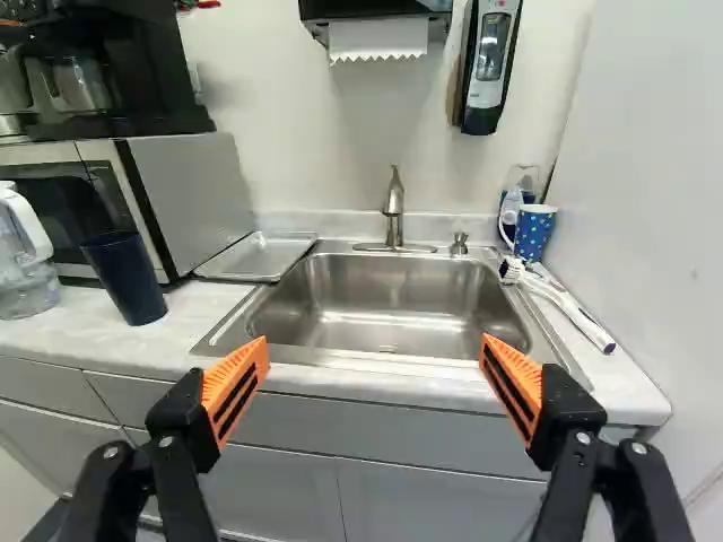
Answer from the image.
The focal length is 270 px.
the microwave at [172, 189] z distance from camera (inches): 22.7
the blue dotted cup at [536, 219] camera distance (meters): 0.661
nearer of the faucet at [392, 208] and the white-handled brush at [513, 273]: white-handled brush
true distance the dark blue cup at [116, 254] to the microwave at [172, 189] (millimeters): 206
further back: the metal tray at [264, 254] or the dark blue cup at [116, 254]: metal tray
